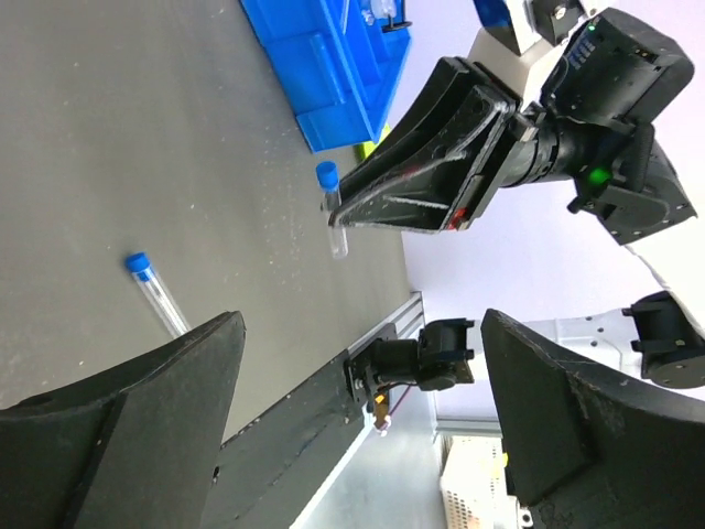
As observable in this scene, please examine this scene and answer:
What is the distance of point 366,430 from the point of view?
1.957 ft

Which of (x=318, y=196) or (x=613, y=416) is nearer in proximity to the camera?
(x=613, y=416)

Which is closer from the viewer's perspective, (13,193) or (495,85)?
(13,193)

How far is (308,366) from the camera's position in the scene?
0.48 meters

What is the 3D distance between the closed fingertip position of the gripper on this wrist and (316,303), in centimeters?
36.7

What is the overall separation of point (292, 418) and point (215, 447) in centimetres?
33.4

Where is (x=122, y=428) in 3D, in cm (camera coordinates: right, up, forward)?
(-4.2, -2.9, 7.5)

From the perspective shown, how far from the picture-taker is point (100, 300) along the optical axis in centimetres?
26.0

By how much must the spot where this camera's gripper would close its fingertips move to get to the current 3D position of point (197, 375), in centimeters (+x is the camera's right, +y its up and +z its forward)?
(-4.1, -0.9, -4.1)

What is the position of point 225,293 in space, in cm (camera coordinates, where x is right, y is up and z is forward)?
(-11.3, -2.4, 36.5)

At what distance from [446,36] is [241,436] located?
793 millimetres

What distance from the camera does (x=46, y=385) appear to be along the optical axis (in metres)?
0.23

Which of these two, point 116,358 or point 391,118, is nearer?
point 116,358

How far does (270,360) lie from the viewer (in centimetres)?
41.6

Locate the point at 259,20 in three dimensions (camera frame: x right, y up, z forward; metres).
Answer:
(-0.099, 0.246, 0.429)

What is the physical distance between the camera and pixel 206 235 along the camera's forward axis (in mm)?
350

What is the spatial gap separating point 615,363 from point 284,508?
381 millimetres

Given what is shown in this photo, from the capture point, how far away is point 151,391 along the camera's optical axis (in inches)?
3.34

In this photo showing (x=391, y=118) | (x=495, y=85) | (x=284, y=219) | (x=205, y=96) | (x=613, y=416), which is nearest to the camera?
(x=613, y=416)

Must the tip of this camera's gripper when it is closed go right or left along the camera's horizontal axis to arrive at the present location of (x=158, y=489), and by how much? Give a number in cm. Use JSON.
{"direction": "left", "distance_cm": 4.2}

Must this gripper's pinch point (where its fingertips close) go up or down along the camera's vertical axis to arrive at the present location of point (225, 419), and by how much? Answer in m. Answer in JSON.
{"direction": "down", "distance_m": 0.028}

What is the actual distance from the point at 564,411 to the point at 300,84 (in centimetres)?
45.8

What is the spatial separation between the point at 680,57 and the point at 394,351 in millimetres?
451

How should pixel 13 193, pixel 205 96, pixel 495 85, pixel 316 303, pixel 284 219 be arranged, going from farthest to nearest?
pixel 316 303 → pixel 284 219 → pixel 205 96 → pixel 495 85 → pixel 13 193

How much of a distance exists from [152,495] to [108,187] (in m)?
0.24

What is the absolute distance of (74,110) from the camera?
0.837ft

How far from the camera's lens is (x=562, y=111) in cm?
29.2
